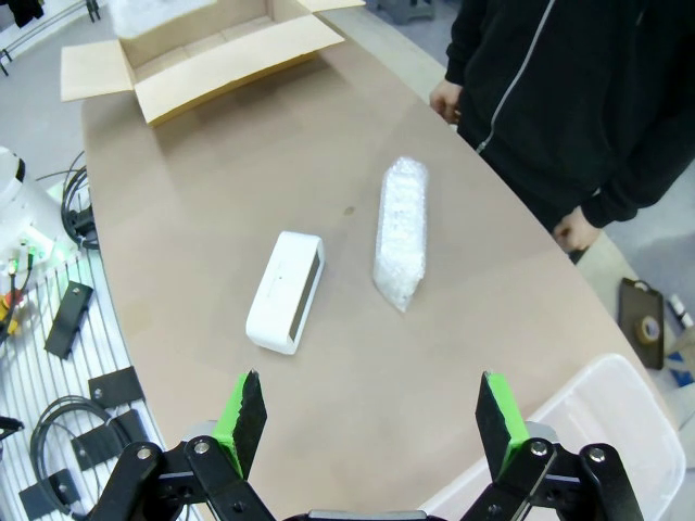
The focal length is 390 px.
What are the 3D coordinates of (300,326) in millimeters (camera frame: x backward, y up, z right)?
(-456, -67, -56)

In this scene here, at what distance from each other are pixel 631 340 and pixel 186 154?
5.804ft

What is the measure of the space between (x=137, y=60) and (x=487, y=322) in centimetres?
87.6

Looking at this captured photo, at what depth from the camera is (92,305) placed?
25.19 inches

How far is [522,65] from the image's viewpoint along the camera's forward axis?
50.3 cm

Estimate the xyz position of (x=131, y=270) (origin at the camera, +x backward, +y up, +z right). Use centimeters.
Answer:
(-51.1, -0.2, -31.1)

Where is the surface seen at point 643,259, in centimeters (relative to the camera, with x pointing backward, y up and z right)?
(-159.7, 4.6, 149.0)

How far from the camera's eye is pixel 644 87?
0.38 meters

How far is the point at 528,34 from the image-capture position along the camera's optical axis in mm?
467

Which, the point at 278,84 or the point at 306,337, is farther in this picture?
the point at 278,84

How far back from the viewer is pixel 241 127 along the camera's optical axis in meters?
0.63

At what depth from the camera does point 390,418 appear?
432 mm

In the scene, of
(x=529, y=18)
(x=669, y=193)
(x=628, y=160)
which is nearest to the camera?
(x=529, y=18)

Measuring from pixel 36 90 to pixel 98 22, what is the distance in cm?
94.7

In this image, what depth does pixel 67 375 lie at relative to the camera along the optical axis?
0.58 metres

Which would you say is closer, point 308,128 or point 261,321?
point 261,321

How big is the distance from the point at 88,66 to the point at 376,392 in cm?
74.0

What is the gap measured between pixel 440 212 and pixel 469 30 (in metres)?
0.39

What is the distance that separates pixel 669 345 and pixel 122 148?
217.2 centimetres

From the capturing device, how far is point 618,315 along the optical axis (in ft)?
4.78

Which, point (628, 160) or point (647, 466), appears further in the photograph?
point (628, 160)

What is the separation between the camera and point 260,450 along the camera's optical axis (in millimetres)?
414

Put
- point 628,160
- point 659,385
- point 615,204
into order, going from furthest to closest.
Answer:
point 659,385 > point 615,204 > point 628,160
